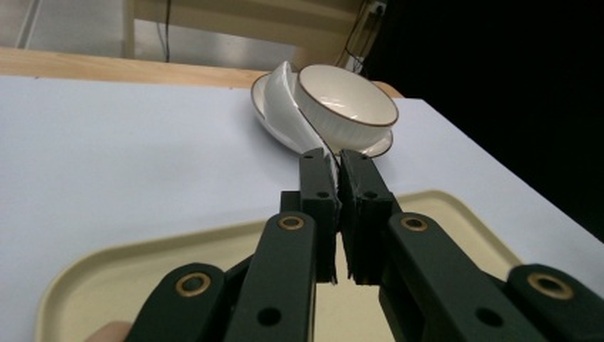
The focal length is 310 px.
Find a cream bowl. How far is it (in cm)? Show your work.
Pixel: (358, 100)
Opposite edges: (306, 67), (378, 140)
Size in the image = sqrt((378 - 306)^2 + (140 - 67)^2) = 103 px
True size: about 11.6 cm
Depth = focal length * true size / size in the image = 310 * 11.6 / 103 = 34.9 cm
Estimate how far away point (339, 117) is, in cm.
29.1
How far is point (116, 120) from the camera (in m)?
0.294
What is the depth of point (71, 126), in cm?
27.1
